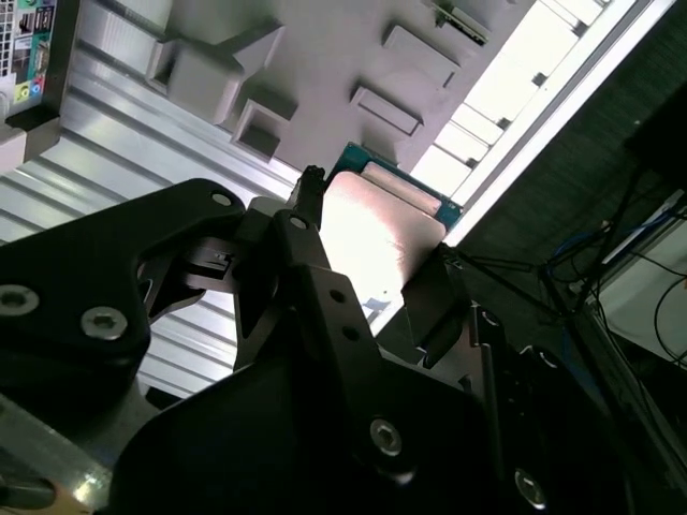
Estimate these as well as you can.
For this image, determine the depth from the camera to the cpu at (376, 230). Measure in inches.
5.6in
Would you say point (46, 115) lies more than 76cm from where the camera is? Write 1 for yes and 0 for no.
0
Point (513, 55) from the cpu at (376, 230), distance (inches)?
9.7in
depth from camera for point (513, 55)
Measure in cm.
31.0cm
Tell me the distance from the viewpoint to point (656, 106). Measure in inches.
42.9in
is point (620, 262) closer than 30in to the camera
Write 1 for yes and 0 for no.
0
